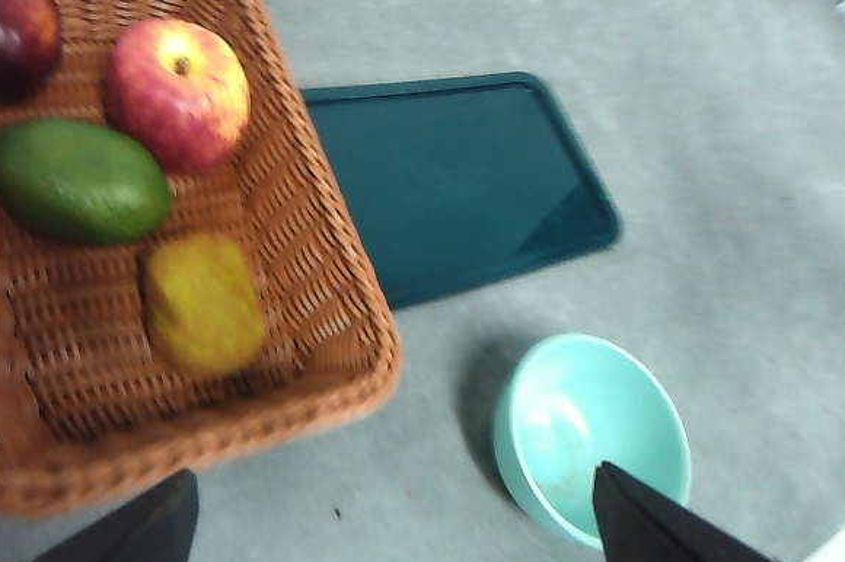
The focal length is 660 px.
The estimated width of the kiwi is 2.1 in.
The basket sits 13.5 in from the camera.
Of the tray and the apple, the shallower in depth is the apple.
The camera sees the kiwi at a depth of 12.2 in.
